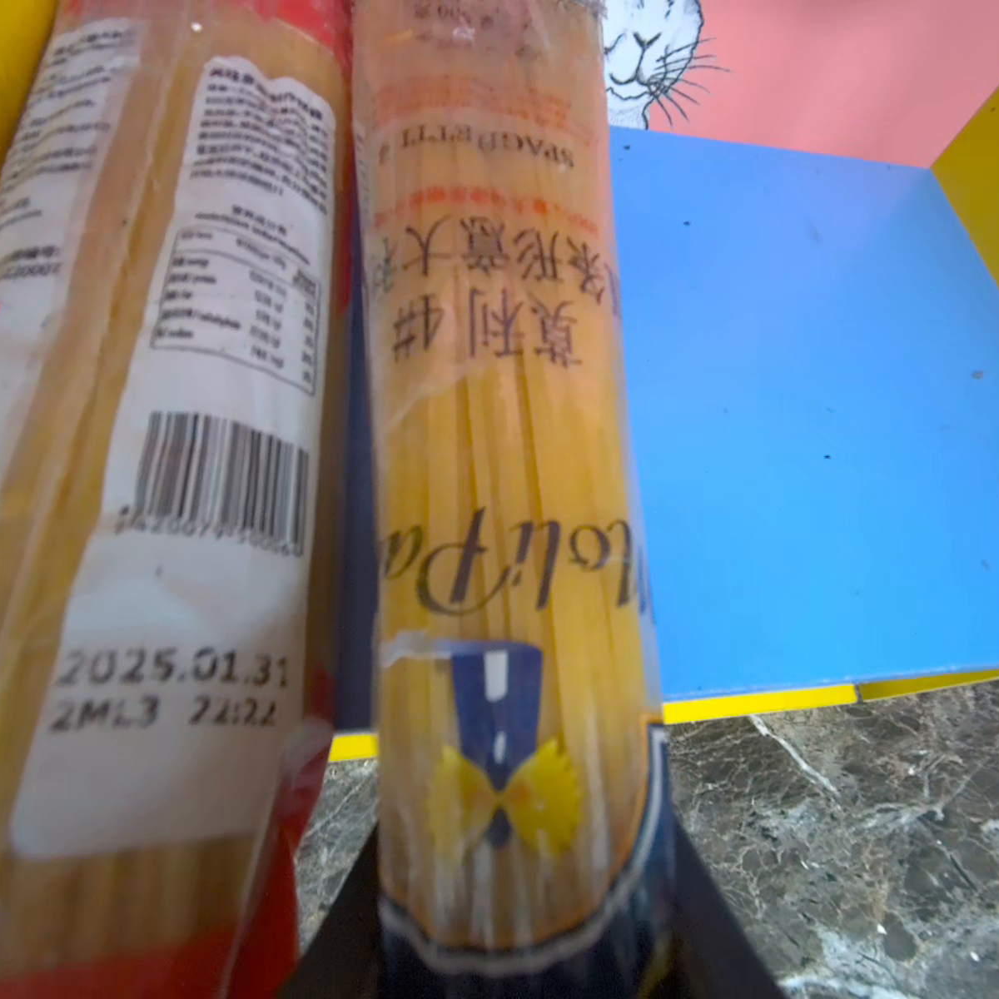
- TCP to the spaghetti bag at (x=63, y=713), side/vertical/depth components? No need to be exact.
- left 6 cm, then up 3 cm, then back 1 cm
